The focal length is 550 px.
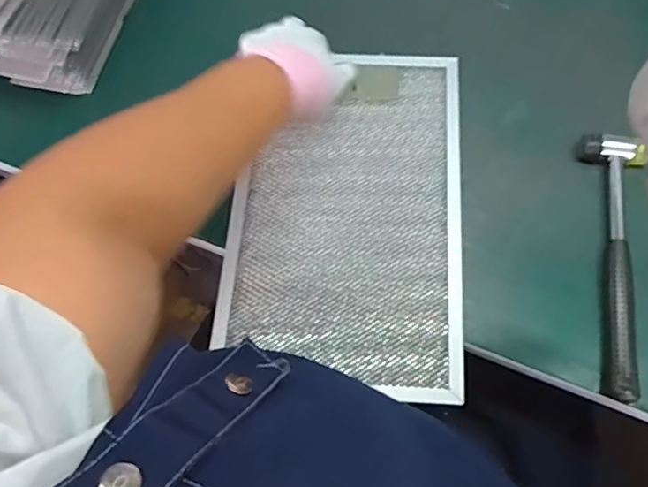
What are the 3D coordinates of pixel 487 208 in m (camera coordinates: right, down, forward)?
(0.149, -0.032, 0.490)

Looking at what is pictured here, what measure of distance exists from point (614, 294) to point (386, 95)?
28.0 centimetres

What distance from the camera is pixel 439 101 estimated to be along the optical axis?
53.8 cm

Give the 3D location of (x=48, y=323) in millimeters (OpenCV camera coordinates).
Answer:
(-113, 33, 238)

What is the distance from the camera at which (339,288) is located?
1.573 feet

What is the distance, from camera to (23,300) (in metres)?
0.233

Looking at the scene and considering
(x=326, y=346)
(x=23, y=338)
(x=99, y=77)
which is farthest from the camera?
(x=99, y=77)

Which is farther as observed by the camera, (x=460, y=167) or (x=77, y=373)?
(x=460, y=167)

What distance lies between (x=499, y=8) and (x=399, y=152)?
242 mm

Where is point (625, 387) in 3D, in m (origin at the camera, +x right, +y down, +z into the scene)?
(0.234, 0.111, 0.414)

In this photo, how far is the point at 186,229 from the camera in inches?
14.59

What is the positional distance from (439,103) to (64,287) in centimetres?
38.1

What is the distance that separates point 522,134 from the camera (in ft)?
1.701

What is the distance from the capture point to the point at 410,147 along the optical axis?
524mm

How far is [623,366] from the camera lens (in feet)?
1.374

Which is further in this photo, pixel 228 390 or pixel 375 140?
pixel 375 140

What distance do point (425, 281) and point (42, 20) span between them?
0.413m

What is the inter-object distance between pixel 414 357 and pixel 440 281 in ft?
0.225

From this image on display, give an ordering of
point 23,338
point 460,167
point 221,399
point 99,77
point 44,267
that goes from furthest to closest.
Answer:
point 99,77
point 460,167
point 44,267
point 221,399
point 23,338

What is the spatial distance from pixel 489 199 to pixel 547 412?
0.648 ft

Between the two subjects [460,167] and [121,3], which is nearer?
[460,167]

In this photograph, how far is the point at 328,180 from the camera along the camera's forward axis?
1.703 ft

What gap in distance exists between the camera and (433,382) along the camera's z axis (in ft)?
1.442
